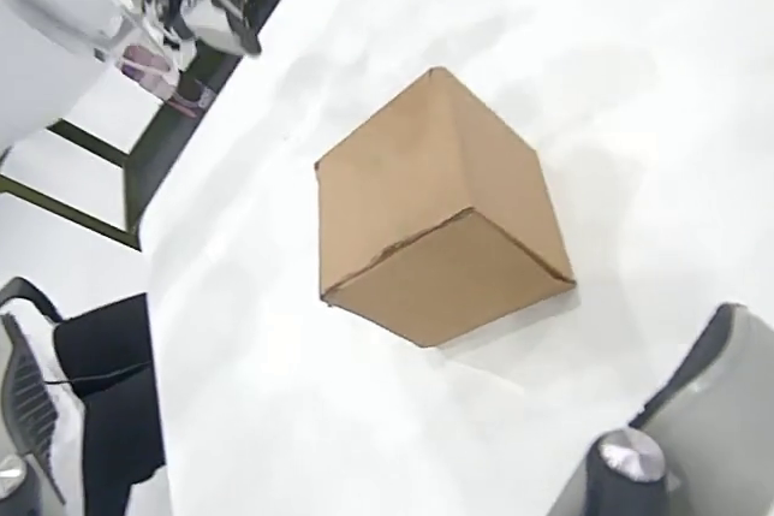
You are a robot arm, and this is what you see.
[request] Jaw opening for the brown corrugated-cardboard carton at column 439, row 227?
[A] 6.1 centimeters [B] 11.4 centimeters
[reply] B
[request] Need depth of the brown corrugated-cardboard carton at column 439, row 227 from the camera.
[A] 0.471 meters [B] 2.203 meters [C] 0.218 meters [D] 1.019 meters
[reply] C
